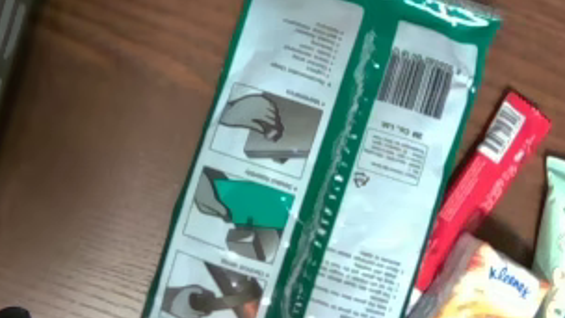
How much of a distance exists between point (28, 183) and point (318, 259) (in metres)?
0.163

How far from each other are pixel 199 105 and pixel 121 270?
101 mm

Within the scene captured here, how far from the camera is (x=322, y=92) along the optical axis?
1.059ft

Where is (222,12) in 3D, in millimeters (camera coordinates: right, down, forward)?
(-34, -82, 335)

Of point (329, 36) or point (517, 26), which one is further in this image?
point (517, 26)

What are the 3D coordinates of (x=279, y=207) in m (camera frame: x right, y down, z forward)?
(-0.001, 0.025, 0.323)

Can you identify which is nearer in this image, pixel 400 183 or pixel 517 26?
pixel 400 183

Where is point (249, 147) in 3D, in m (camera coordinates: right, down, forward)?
(-0.017, -0.006, 0.322)

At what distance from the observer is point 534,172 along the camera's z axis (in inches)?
13.85

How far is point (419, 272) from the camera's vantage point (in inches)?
13.02

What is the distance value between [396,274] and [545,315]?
0.084 metres

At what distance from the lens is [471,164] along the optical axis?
338 mm

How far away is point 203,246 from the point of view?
324 mm

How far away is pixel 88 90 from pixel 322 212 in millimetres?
144

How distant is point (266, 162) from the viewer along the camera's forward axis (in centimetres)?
32.3

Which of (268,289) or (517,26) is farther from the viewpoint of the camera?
(517,26)

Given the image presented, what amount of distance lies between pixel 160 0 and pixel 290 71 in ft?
0.274

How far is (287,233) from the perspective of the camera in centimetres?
32.4

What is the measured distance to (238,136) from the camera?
1.057 ft

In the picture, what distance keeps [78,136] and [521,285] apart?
0.825ft

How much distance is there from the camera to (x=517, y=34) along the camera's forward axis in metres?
0.347
